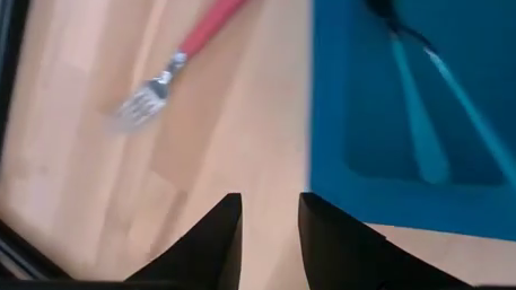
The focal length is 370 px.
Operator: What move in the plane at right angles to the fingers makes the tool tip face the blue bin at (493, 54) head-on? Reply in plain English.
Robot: I'd say 14.6 centimetres to the right and 3.1 centimetres up.
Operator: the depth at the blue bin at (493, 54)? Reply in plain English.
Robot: Maybe 21.8 centimetres.
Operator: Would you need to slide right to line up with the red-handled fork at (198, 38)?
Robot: No.
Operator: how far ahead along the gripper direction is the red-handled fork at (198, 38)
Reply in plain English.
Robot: Estimated 20.5 centimetres.
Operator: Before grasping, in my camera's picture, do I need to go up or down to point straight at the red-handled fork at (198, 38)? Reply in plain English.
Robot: The answer is up.
